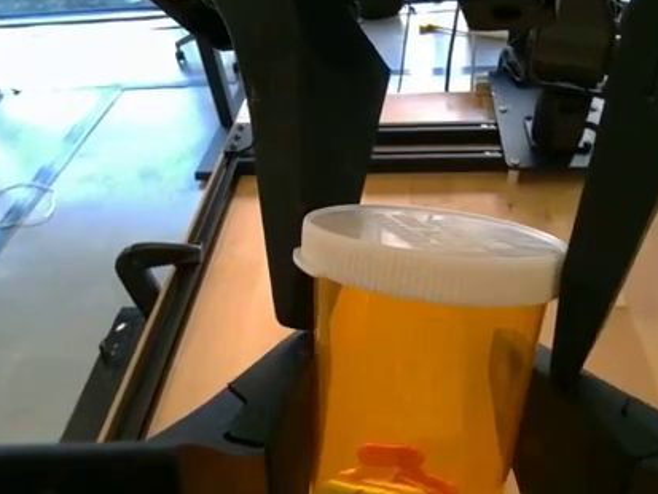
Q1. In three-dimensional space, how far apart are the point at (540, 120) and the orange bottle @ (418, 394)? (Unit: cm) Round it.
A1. 56 centimeters

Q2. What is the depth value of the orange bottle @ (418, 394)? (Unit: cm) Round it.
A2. 8 centimeters

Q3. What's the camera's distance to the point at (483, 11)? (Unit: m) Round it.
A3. 0.14 meters

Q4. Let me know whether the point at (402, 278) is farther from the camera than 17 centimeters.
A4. no

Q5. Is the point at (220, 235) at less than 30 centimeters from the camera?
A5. no

